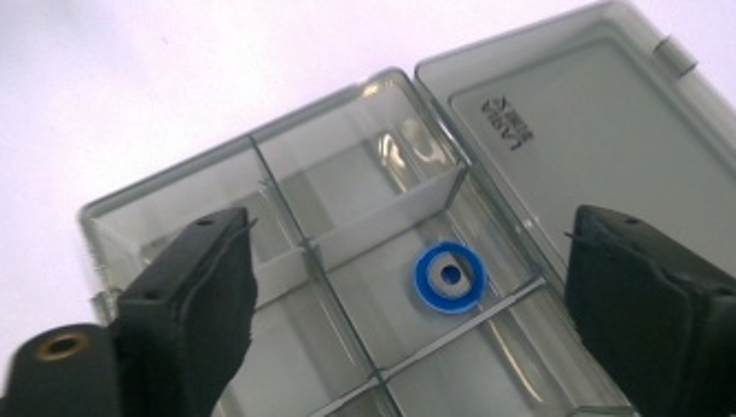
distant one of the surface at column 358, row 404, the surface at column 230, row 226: The surface at column 358, row 404.
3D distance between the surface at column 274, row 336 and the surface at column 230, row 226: 0.11 m.
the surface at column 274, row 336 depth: 0.19 m.
